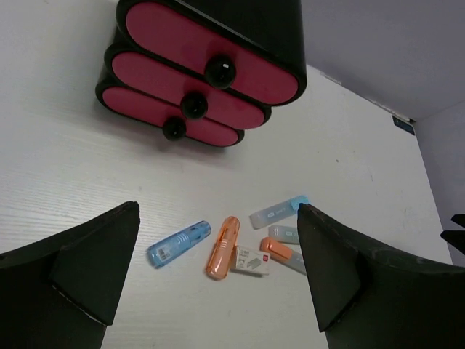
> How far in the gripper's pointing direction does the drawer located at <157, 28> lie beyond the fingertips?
17.2 centimetres
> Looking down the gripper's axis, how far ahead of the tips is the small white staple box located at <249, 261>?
7.2 centimetres
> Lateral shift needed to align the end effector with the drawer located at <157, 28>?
5.6 centimetres left
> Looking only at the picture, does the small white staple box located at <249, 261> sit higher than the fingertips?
no
